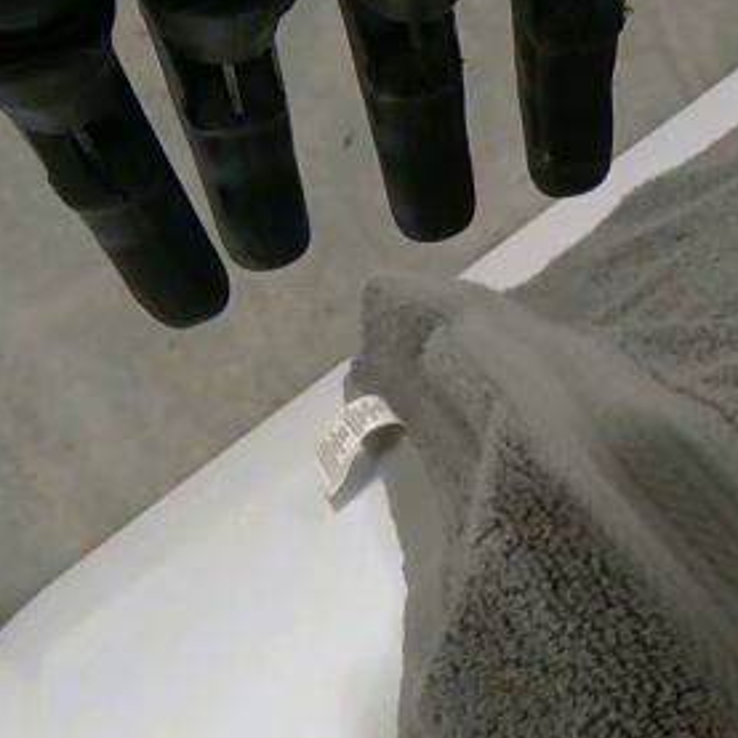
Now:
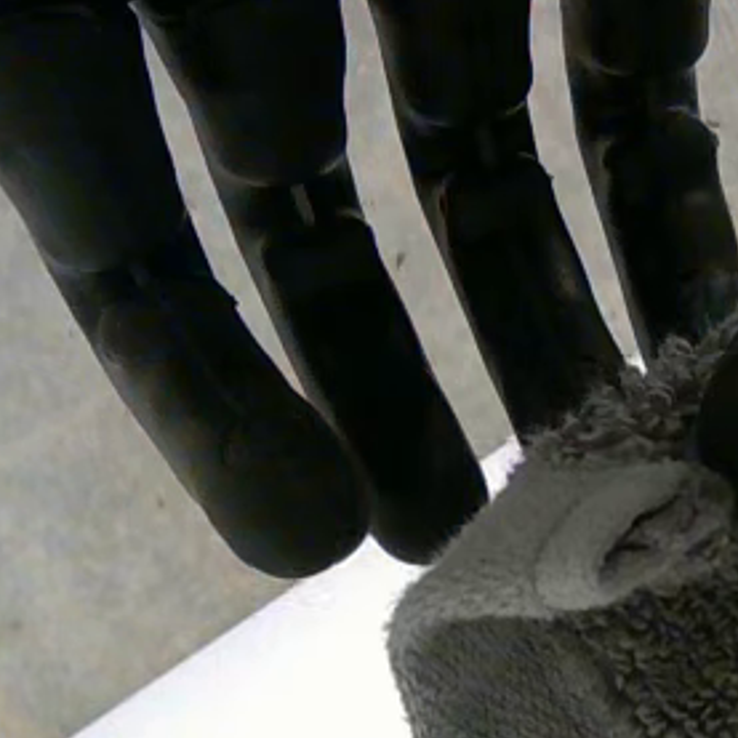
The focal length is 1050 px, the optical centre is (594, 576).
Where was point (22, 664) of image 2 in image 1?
[76, 476]
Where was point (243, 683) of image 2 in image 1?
[248, 471]
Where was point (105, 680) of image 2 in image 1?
[140, 487]
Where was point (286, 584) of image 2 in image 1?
[275, 407]
